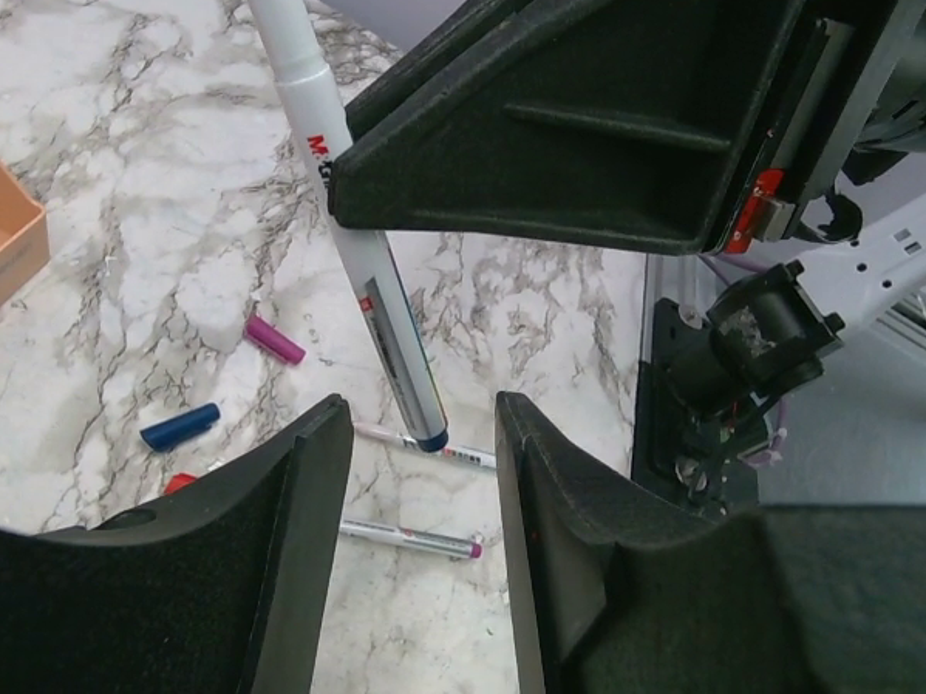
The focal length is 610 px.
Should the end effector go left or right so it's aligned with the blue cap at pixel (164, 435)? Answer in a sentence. To reach the blue cap at pixel (164, 435), the hand has to go left.
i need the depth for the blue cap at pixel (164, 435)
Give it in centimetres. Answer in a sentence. From the look of it, the blue cap at pixel (164, 435) is 32.6 centimetres from the camera.
